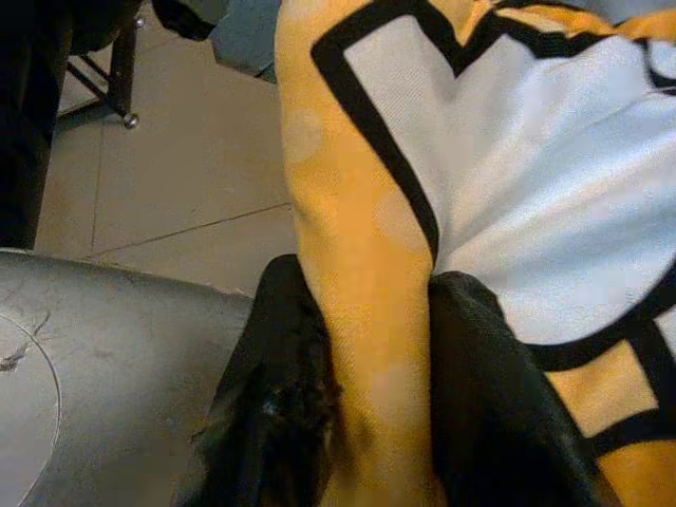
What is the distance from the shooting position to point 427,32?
95 millimetres

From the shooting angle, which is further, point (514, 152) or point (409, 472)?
point (514, 152)

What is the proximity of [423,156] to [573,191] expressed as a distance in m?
0.040

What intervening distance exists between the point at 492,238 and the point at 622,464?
0.052 m

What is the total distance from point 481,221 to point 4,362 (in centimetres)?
13.0

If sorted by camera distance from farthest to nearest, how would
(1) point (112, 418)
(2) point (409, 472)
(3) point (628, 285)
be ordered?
(1) point (112, 418) → (3) point (628, 285) → (2) point (409, 472)

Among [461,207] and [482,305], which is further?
[461,207]

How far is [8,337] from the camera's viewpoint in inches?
4.66

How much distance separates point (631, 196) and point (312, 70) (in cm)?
7.6

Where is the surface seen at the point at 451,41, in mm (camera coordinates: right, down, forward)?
(27, -50, 103)

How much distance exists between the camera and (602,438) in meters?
0.086

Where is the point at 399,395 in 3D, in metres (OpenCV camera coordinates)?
(0.010, 0.024, 0.071)

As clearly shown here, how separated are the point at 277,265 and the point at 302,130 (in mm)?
27

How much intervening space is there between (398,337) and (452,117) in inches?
2.32

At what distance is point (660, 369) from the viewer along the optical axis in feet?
0.292

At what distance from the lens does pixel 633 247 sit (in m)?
0.097

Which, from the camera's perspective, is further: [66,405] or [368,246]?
[66,405]

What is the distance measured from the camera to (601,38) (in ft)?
0.356

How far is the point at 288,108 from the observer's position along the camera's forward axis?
86 mm

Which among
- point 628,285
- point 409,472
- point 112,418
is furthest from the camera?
point 112,418

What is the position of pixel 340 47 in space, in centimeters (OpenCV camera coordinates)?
(0.0, -3.9, 8.3)

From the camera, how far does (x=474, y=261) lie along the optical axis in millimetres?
100

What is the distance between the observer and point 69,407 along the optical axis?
117mm
